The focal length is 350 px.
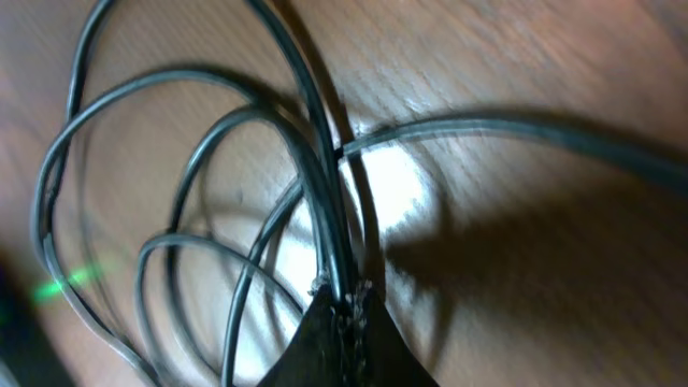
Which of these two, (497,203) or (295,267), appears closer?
(497,203)

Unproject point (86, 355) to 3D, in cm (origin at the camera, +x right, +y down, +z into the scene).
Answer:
(-18.7, 12.0, 25.3)

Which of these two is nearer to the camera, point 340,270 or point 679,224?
point 679,224

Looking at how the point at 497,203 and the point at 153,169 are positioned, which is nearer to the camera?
the point at 497,203

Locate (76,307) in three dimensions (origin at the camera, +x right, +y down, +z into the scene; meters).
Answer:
(-0.178, 0.078, 0.233)

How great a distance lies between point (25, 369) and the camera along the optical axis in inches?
11.04

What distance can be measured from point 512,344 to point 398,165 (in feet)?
0.186

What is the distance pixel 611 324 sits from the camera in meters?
0.080

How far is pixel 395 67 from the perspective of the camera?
8.9 centimetres

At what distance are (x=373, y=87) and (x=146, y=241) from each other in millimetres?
140

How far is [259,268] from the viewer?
13.0cm

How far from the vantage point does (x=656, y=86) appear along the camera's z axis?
0.065 metres

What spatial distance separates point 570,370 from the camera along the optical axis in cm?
8.7

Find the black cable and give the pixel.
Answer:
[313, 141]

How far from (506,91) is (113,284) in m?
0.223

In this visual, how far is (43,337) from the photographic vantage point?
292 mm

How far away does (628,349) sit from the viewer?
79 mm

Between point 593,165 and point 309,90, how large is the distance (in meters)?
0.071
